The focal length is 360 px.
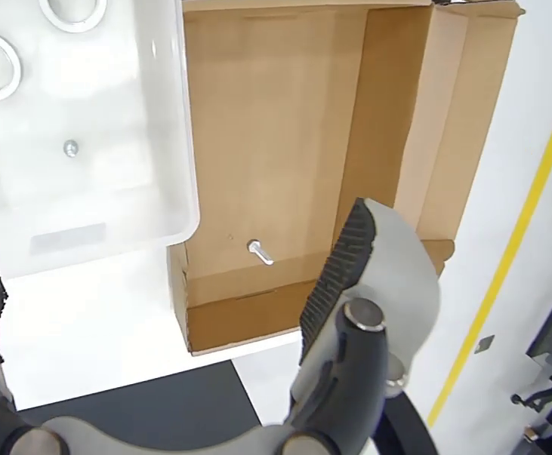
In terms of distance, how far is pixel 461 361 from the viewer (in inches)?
96.74

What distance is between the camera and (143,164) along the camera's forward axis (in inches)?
12.53

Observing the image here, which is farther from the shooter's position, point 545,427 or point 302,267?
point 545,427

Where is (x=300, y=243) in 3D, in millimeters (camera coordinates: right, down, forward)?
(25, 20, 457)

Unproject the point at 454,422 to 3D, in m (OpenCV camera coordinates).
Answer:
(1.231, 1.373, 2.906)

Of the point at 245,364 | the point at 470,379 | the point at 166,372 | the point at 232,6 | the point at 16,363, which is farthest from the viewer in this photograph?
the point at 470,379

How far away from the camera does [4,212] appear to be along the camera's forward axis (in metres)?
0.27

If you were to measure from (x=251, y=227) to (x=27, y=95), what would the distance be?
0.842 ft

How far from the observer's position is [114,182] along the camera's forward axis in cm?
31.3

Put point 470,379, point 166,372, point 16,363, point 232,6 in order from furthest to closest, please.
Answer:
point 470,379, point 166,372, point 16,363, point 232,6

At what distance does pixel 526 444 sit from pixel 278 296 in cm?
462.1

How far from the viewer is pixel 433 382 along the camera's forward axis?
2.46 metres

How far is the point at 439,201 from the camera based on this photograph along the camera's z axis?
1.972 feet

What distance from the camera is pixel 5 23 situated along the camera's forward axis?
220 millimetres

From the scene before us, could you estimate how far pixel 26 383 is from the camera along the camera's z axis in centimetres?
37.3

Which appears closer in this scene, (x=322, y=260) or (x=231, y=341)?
(x=231, y=341)

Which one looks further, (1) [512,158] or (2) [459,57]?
(1) [512,158]

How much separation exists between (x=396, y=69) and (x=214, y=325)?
1.029 feet

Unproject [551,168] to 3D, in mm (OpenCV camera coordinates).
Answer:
(1207, -261, 1879)

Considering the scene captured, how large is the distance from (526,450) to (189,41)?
5.06 metres

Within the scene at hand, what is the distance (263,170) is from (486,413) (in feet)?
11.16

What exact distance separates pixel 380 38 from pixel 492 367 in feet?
9.33

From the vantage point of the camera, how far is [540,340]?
2.72 metres
